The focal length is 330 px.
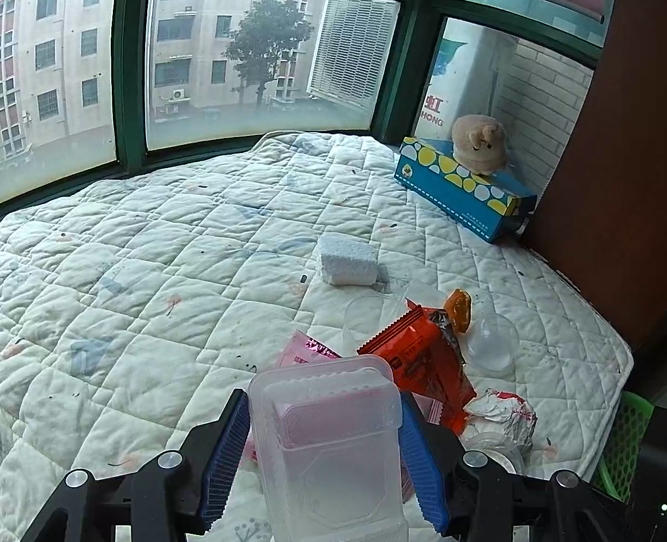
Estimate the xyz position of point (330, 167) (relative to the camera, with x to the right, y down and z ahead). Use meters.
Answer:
(-0.005, -0.192, 0.593)

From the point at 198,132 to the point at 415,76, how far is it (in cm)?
53.6

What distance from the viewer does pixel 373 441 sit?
0.104 metres

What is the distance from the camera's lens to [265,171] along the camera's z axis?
0.537 metres

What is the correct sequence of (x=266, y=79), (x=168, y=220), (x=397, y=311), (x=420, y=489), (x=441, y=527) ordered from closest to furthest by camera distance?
(x=441, y=527) < (x=420, y=489) < (x=397, y=311) < (x=168, y=220) < (x=266, y=79)

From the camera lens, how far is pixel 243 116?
0.605 m

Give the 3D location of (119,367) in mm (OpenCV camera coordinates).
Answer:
(-176, 74, 222)

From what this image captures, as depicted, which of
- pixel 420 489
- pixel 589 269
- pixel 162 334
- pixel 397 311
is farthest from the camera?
pixel 589 269

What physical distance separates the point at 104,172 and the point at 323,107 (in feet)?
1.600

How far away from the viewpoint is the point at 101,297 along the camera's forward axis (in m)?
0.271

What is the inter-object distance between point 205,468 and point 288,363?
0.484 ft

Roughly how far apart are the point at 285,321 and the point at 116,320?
0.161 m

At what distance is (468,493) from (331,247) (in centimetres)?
30.1

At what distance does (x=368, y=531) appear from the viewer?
0.090 m

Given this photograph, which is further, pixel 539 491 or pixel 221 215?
pixel 221 215

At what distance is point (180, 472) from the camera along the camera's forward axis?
0.204 ft

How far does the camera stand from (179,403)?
213 millimetres

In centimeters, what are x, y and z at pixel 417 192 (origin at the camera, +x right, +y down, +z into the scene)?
(14.9, -14.3, 56.8)

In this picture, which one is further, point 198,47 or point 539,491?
point 198,47

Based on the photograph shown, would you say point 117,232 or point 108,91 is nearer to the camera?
point 117,232

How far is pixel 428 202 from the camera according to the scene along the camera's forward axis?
0.550m

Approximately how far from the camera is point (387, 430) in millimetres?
107

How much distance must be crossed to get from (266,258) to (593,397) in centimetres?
42.2
